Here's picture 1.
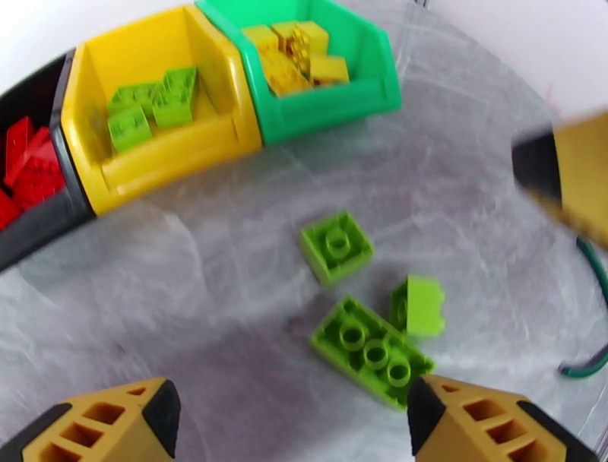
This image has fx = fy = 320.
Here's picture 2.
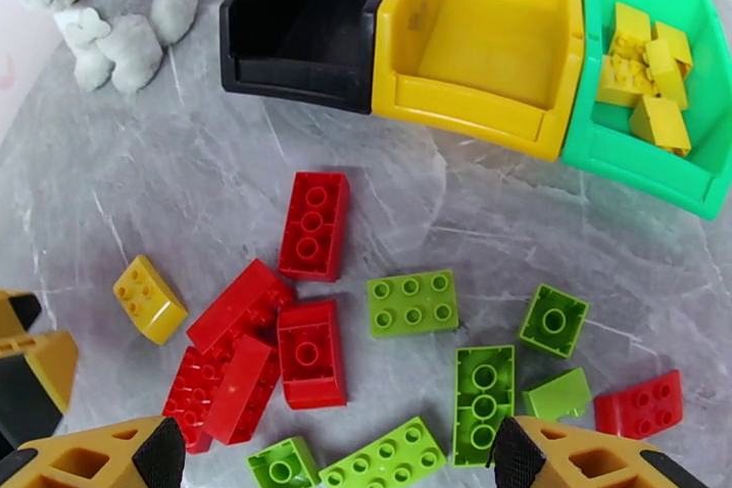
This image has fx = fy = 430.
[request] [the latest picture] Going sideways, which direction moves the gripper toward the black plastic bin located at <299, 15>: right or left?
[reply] left
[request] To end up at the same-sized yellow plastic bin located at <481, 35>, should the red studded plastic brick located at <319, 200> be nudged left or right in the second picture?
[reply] right
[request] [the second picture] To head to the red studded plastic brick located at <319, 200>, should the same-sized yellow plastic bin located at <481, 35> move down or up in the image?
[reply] down
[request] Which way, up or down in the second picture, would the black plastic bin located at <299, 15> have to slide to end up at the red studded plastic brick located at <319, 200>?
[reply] down
